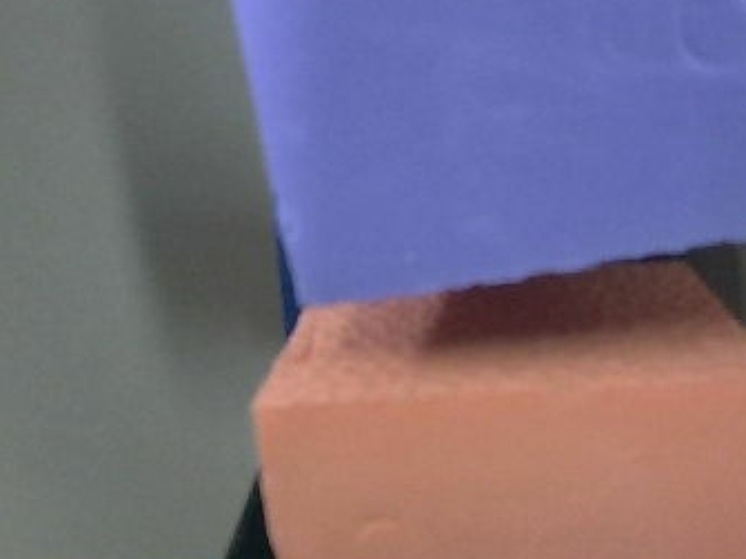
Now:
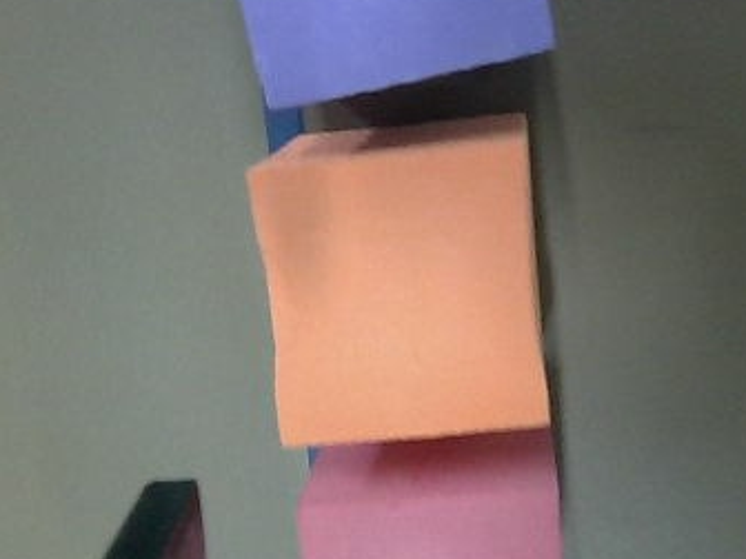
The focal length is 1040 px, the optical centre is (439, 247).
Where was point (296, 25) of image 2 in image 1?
[360, 160]
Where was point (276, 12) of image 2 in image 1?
[323, 134]
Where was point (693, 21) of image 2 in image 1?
out of view
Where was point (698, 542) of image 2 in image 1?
out of view
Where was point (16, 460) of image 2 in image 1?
out of view
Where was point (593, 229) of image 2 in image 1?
out of view
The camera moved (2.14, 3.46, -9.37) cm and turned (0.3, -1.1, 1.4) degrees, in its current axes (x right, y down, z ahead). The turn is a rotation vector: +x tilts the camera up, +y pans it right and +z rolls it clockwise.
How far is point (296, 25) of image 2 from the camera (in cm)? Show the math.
Match in image 1: (360, 160)
Lens distortion: small
With the camera's turn undone = (360, 160) rotated by (-0.3, 1.1, -1.4) degrees = (378, 167)
Disparity in y = 167 - 25 = 142 px
Pixels from centre = 167 - 247 = -80 px
Depth = (focal length * move down - pixels from centre * move ahead) / disparity = (1040 * 3.46 - (-80) * (-9.37)) / 142 = (3598.4 - 749.6) / 142 = 2848.8 / 142 = 20.1 cm
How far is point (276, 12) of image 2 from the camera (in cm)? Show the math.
Match in image 1: (323, 134)
Lens distortion: small
With the camera's turn undone = (323, 134) rotated by (-0.3, 1.1, -1.4) degrees = (341, 142)
Disparity in y = 142 - 12 = 130 px
Pixels from centre = 142 - 247 = -105 px
Depth = (focal length * move down - pixels from centre * move ahead) / disparity = (1040 * 3.46 - (-105) * (-9.37)) / 130 = (3598.4 - 983.85) / 130 = 2614.55 / 130 = 20.1 cm
